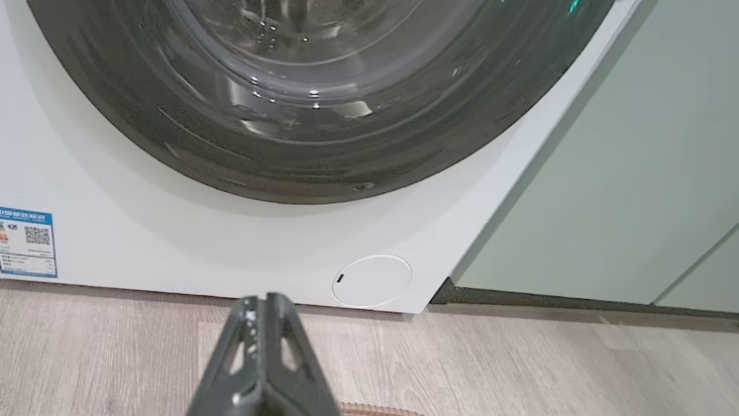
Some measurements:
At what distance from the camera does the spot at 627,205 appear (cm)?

74.0 centimeters

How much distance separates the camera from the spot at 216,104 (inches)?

17.5 inches

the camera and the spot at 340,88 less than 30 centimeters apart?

No

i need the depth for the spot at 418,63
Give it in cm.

48.5 centimeters

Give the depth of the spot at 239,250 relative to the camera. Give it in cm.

59.2 centimeters

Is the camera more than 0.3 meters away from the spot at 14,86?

Yes

